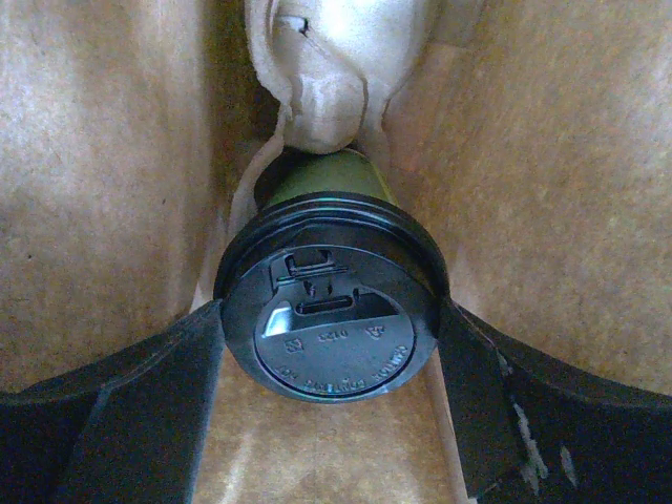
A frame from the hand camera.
What's the range from the camera to pixel 299,248? Use a full sentence.
Answer: Relative to the camera, pixel 299,248 sits at a depth of 0.117 m.
How far into the scene is pixel 252,291, counting from the camera? Use a full sentence.
Answer: From the lens, pixel 252,291 is about 0.123 m away.
How far does the camera sit from pixel 357,248? Use a full sentence.
Answer: The depth of pixel 357,248 is 0.117 m.
is pixel 290,249 closer than 0.09 m to the camera
Answer: no
For this image, determine the depth of pixel 414,288. Use a full sentence.
Answer: In camera coordinates, pixel 414,288 has a depth of 0.123 m.
Is pixel 296,302 nearer than 0.09 m to the camera or not?
Answer: no
Work out how far pixel 299,248 is from pixel 414,288. Use a full sentence.
Answer: Pixel 299,248 and pixel 414,288 sit about 0.036 m from each other.
